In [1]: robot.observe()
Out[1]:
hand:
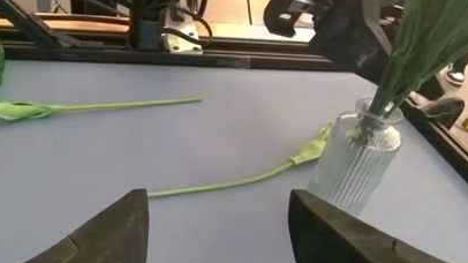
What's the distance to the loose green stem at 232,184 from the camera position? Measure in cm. 38.6 cm
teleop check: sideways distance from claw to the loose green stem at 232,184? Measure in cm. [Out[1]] 3.8 cm right
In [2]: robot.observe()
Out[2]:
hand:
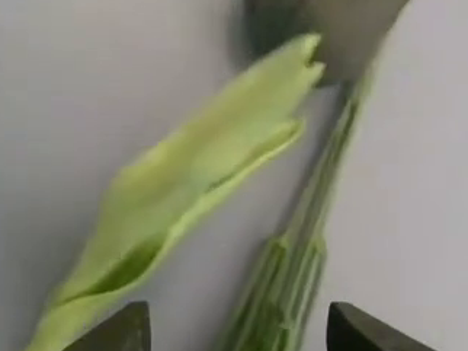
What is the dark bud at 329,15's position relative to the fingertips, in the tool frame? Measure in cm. 2.2 cm right, then 6.8 cm up, then 3.3 cm forward
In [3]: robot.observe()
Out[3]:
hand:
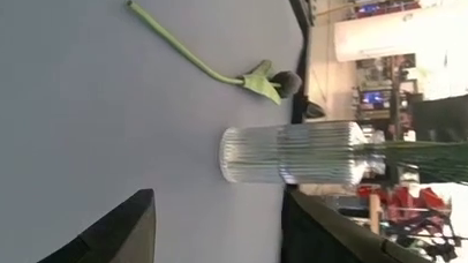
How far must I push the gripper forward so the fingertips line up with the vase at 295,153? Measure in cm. 19.5 cm
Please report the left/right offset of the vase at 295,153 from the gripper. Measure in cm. 8.3 cm right
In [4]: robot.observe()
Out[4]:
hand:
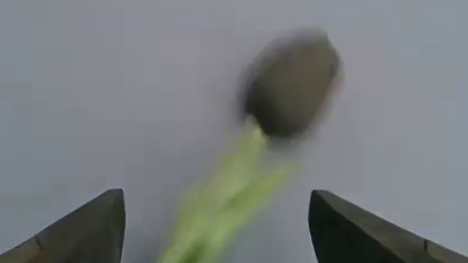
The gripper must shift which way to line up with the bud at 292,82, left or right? right
